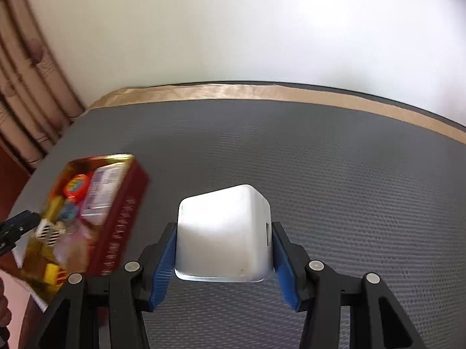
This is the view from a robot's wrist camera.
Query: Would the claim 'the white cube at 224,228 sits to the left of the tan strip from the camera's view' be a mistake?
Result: Yes.
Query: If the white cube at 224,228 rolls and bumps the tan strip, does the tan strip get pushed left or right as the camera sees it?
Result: Left.
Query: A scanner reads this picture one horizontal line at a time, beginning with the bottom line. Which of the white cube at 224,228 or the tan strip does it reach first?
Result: The white cube.
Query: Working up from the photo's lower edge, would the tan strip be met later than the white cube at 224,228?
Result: Yes.
